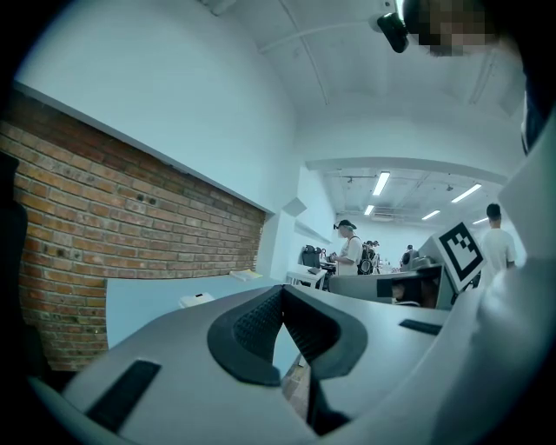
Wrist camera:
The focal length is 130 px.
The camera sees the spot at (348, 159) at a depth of 1329 mm.
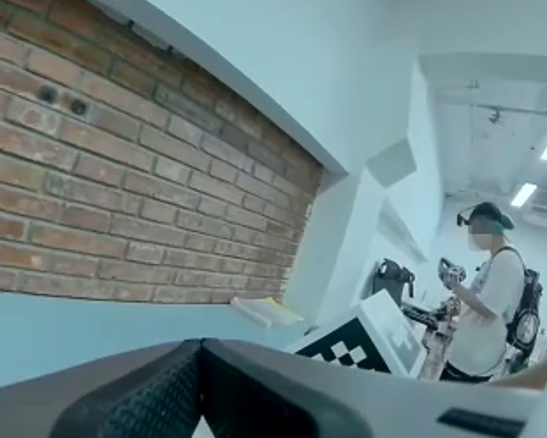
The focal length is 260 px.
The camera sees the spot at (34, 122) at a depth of 368 mm.
